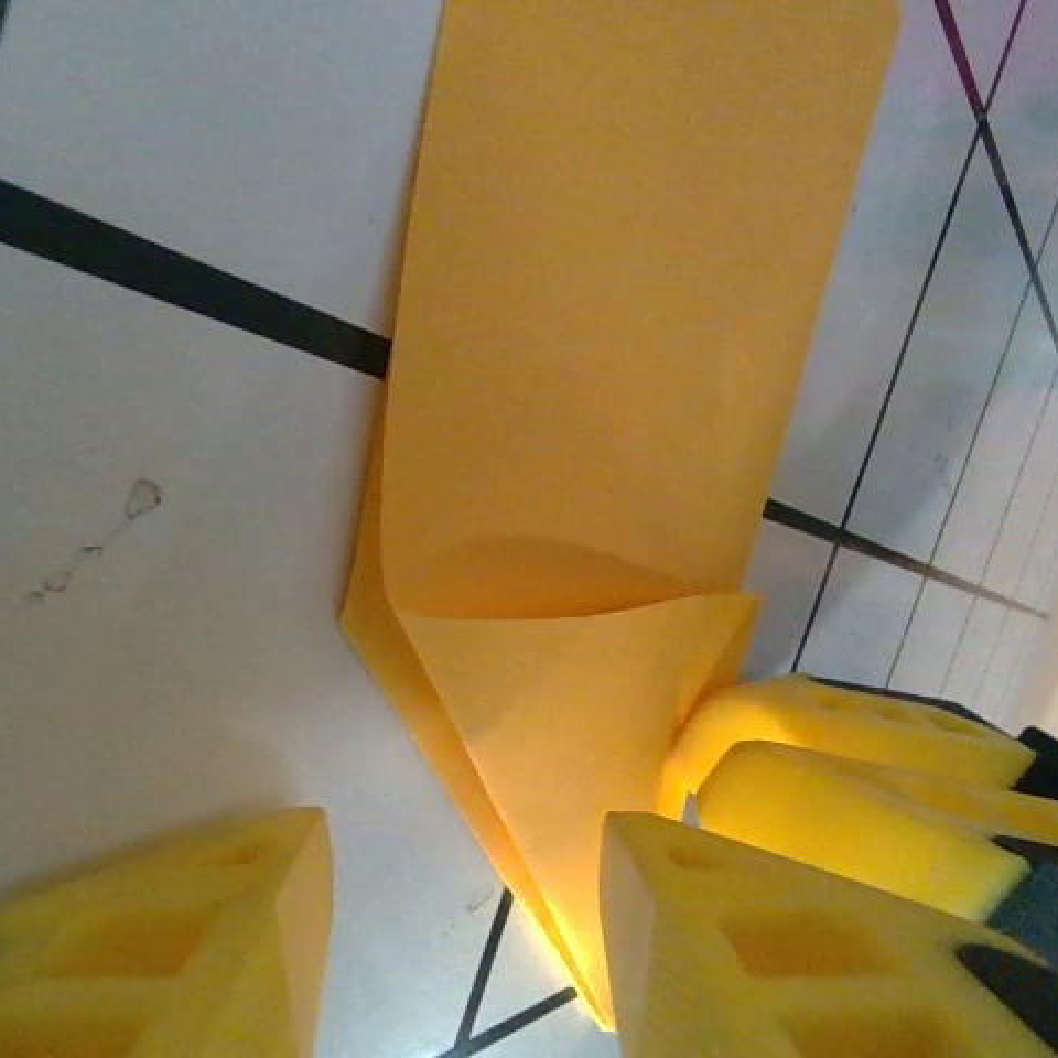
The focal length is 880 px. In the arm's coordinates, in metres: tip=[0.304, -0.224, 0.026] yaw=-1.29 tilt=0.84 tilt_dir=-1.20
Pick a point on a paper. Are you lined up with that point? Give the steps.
Paper: pixel (638, 164)
Spot straight below the gripper: (359, 784)
Gap right in the picture ~ 0.048 m
Gap up in the picture ~ 0.068 m
Picture right, in the arm's axes = (cos(yaw), sin(yaw)) = (cos(-1.29), sin(-1.29)) = (0.277, -0.961)
Picture up, in the arm's axes = (-sin(yaw), cos(yaw)) = (0.961, 0.277)
Move = gap right * picture right + gap up * picture up = 0.048 * (0.277, -0.961) + 0.068 * (0.961, 0.277) = (0.079, -0.027) m
Target = tip + move = (0.304, -0.224) + (0.079, -0.027) = (0.383, -0.251) m
Distance to move = sqrt(0.079**2 + (-0.027)**2) = 0.083 m
Lined up (within 0.02 m)? 0.083 >= 0.02, so no
